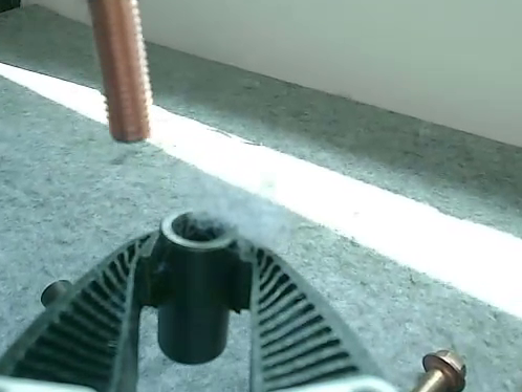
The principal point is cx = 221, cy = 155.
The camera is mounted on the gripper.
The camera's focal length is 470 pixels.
Q: Where in 3D space is the copper bolt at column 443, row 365, relative to the camera? Use the camera axes x forward, y right, z up and give the answer in cm.
A: (22.3, 10.4, -9.8)
Q: Could you estimate the x, y, z coordinates of the small dark cylinder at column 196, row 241 relative to the camera? I'd like them in cm, and the axes are x forward, y right, z up.
A: (12.0, -0.6, -2.2)
